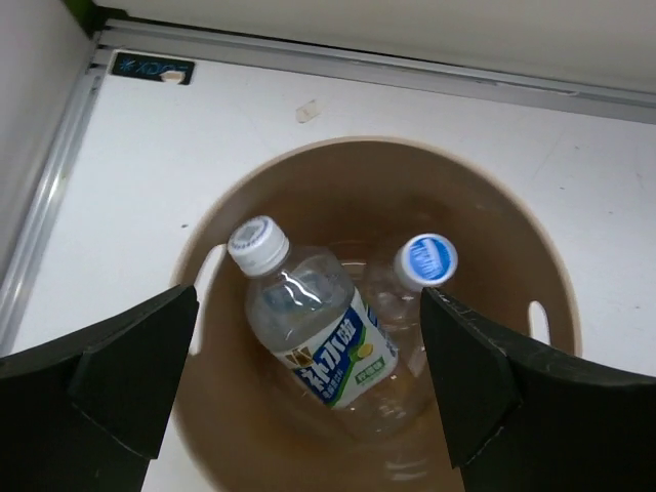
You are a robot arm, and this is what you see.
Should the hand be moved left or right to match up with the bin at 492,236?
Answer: Right
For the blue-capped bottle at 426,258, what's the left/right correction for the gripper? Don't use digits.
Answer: Right six centimetres
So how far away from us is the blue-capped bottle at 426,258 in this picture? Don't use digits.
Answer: Twenty-one centimetres
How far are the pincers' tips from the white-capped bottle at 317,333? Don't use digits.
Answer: Eight centimetres
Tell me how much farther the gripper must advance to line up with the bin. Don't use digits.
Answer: Six centimetres
